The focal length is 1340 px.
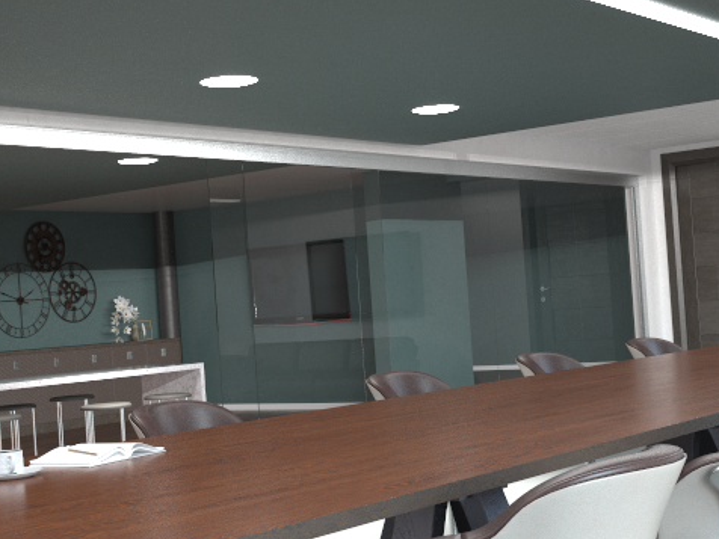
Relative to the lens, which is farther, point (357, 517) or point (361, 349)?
point (361, 349)

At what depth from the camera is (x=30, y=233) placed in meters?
13.6

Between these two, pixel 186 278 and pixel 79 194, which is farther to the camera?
pixel 186 278

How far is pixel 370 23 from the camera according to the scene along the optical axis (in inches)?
190

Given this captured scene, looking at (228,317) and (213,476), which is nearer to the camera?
(213,476)

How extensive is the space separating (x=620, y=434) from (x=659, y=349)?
13.6 feet

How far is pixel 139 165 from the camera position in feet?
28.5

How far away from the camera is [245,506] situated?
2.18 m

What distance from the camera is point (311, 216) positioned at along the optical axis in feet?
26.0

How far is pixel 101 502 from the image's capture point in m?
2.36

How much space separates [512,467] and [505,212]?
7276 millimetres

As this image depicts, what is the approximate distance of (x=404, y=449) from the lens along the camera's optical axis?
2892 mm

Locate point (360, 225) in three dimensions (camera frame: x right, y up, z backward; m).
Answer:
(0.00, 0.27, -8.29)

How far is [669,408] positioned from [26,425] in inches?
406

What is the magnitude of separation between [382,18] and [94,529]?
9.95 ft

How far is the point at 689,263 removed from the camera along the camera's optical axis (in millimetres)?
11311

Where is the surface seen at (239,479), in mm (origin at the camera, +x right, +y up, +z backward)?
(-229, -401, -2552)

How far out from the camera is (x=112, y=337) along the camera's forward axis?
1435 cm

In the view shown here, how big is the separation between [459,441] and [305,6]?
6.59ft

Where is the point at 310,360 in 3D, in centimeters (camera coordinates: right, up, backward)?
(-29, -53, -782)

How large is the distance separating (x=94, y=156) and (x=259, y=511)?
6195mm

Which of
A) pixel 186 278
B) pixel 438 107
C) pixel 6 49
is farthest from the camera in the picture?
pixel 186 278

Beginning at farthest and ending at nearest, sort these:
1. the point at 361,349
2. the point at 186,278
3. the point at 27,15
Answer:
the point at 186,278 > the point at 361,349 > the point at 27,15
